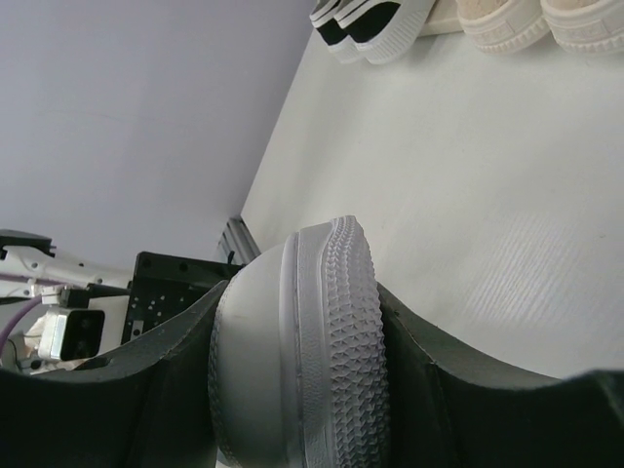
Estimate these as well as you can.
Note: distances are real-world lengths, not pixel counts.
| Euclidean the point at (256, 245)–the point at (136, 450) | 72.7 centimeters |
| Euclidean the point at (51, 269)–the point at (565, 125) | 58.1 centimeters |
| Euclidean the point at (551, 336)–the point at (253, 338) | 25.8 centimeters |
